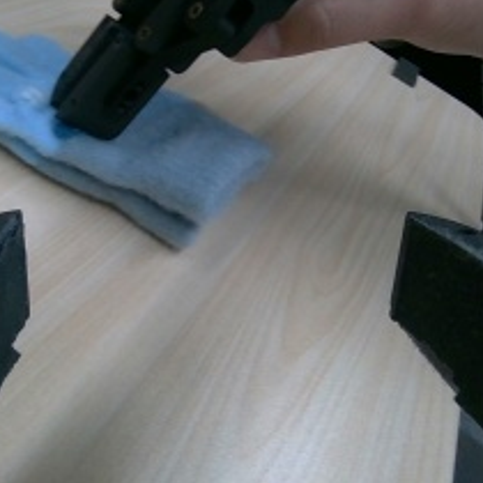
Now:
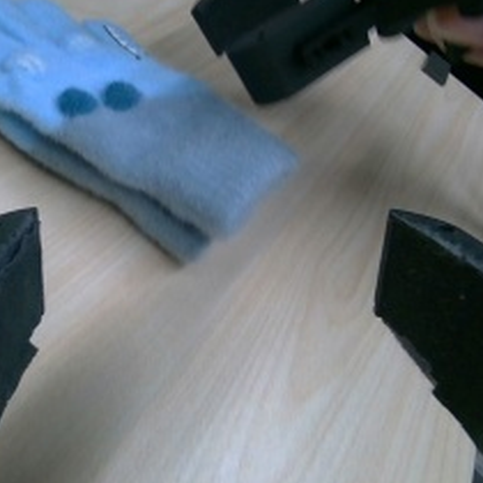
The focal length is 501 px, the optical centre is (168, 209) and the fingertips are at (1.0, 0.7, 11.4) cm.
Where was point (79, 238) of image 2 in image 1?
[85, 232]
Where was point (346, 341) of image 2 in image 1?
[331, 309]
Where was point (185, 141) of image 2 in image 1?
[165, 144]
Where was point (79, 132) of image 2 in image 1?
[74, 146]
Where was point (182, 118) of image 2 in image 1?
[164, 126]
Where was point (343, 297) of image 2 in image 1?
[327, 272]
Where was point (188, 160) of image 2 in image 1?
[169, 159]
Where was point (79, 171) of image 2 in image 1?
[78, 179]
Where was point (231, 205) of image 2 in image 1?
[207, 192]
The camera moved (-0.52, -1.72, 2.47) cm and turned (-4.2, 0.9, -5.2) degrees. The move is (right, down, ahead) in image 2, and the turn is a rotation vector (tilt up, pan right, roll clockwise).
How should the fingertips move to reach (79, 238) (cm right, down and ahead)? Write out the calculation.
Same point in image 1: (85, 232)
Lens distortion: small
Without the rotation = (85, 232) rotated by (4.2, -0.9, 5.2) degrees = (77, 187)
Disparity in y = 187 − 238 = -51 px
Pixels from centre = 187 − 209 = -22 px
Depth = (focal length × move down − pixels from centre × move ahead) / disparity = (501 × (-1.72) − (-22) × 2.47) / (-51) = (-861.72 − (-54.34)) / (-51) = -807.38 / (-51) = 15.8 cm
Right of the camera = (x − centre x) × depth / focal length = (79 − 168) × 15.8 / 501 = -2.8 cm
Down from the camera = (y − centre y) × depth / focal length = (238 − 209) × 15.8 / 501 = 0.9 cm
Offset = (right, down, depth) − fingertips = (-2.8, 0.9, 15.8) − (1.0, 0.7, 11.4) = (-3.8, 0.2, 4.4) cm
Between the fingers? no
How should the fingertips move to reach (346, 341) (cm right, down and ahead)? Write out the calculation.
Same point in image 1: (331, 309)
Lens distortion: small
Without the rotation = (331, 309) rotated by (4.2, -0.9, 5.2) degrees = (312, 285)
Disparity in y = 285 − 341 = -56 px
Pixels from centre = 285 − 209 = 76 px
Depth = (focal length × move down − pixels from centre × move ahead) / disparity = (501 × (-1.72) − 76 × 2.47) / (-56) = (-861.72 − 187.72) / (-56) = -1049.44 / (-56) = 18.7 cm
Right of the camera = (x − centre x) × depth / focal length = (346 − 168) × 18.7 / 501 = 6.6 cm
Down from the camera = (y − centre y) × depth / focal length = (341 − 209) × 18.7 / 501 = 4.9 cm
Offset = (right, down, depth) − fingertips = (6.6, 4.9, 18.7) − (1.0, 0.7, 11.4) = (5.6, 4.2, 7.3) cm
Between the fingers? no
